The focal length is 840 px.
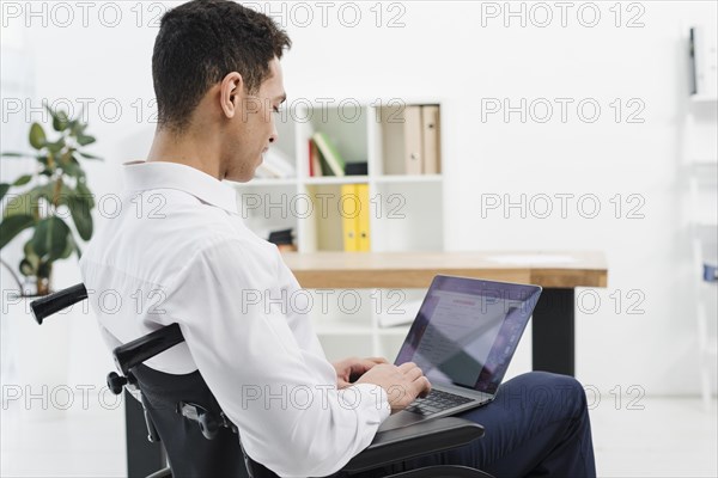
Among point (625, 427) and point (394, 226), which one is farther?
point (394, 226)

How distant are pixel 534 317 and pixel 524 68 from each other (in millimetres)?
2303

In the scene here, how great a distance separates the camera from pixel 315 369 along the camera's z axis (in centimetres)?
118

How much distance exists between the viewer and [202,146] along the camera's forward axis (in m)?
1.28

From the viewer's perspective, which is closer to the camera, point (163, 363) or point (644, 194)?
point (163, 363)

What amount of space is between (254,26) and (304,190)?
110 inches

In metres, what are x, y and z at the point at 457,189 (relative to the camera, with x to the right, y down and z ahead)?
(0.49, -0.25, 4.21)

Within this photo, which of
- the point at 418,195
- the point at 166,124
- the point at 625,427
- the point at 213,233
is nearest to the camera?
the point at 213,233

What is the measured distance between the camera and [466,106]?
4.18 meters

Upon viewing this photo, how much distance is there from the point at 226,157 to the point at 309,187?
2.86 m

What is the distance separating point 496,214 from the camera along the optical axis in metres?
4.21

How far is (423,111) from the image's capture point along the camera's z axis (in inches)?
157

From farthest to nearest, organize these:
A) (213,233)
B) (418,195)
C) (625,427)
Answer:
(418,195) > (625,427) > (213,233)

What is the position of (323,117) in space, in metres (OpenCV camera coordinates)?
(-0.18, -0.61, 4.24)

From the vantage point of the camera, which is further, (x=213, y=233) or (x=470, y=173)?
(x=470, y=173)

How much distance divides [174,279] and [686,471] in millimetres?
2506

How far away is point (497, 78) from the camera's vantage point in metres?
4.16

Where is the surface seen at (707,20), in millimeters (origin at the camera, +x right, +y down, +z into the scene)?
(1647, -1031, 3979)

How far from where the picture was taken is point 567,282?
80.3 inches

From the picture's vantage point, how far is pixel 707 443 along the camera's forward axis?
3311mm

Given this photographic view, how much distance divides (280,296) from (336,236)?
3155mm

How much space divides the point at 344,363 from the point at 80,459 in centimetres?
213

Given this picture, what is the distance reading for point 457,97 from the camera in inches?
165
